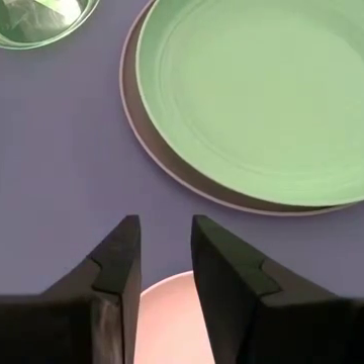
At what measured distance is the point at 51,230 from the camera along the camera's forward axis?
270mm

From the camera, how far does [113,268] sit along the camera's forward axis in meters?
0.07

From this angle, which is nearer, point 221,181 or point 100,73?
point 221,181

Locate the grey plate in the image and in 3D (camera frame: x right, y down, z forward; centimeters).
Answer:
(145, 132), at (-3.3, -4.3, 28.8)

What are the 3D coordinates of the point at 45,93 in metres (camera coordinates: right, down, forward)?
(-0.136, -0.089, 0.313)

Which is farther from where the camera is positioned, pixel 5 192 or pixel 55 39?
pixel 55 39

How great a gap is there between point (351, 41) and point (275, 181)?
0.16 metres

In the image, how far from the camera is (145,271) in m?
0.26

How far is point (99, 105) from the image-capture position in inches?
12.19

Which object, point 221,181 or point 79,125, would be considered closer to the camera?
point 221,181

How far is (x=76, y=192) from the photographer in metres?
0.28

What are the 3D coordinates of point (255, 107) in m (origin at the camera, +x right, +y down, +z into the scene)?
(0.062, -0.064, 0.298)

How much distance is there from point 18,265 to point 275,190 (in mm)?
214

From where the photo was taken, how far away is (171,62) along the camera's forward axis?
0.30 metres

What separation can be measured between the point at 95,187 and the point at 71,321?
259 mm

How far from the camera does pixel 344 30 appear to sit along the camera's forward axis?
328 mm

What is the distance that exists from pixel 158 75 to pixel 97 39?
96mm

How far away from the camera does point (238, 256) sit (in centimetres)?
7.8
